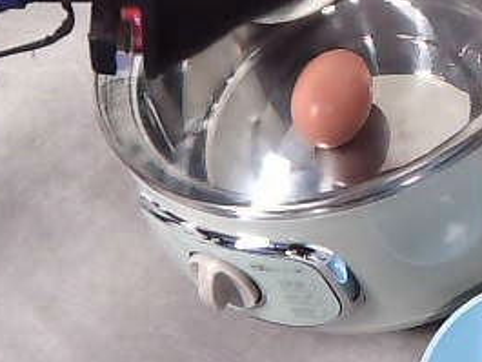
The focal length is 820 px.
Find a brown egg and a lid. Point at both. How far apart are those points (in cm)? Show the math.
Brown egg: at (335, 84), depth ~ 42.0 cm
Lid: at (459, 8), depth ~ 43.6 cm
Offset in the image plane ~ 8.0 cm
Depth offset = 43.6 - 42.0 = 1.6 cm
Straight-line distance = sqrt(offset in the image plane**2 + depth offset**2) = sqrt(8.0**2 + 1.6**2) = 8.2 cm
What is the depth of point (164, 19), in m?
0.331
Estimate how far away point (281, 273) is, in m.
0.362
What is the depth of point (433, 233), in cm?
34.8
